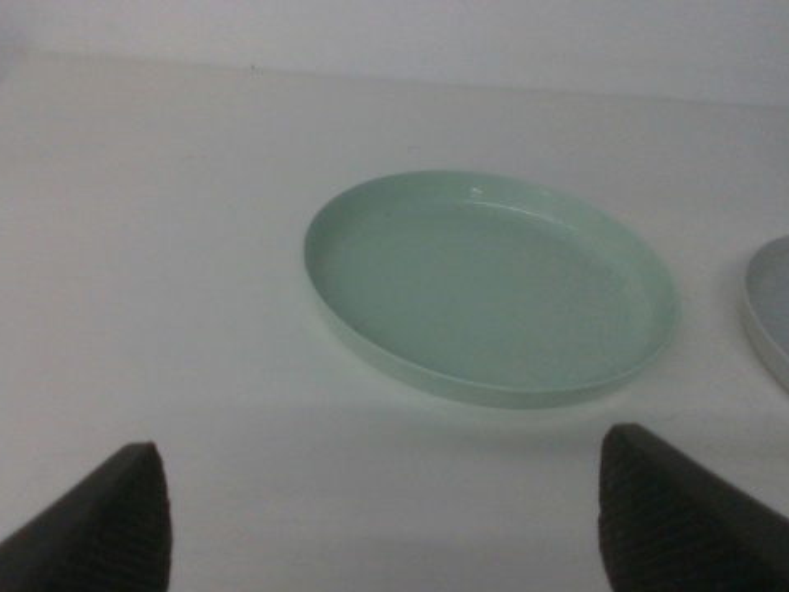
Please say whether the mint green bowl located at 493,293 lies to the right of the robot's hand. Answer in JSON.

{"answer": true}

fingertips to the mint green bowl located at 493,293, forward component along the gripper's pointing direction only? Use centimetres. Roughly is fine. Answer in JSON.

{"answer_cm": 25}

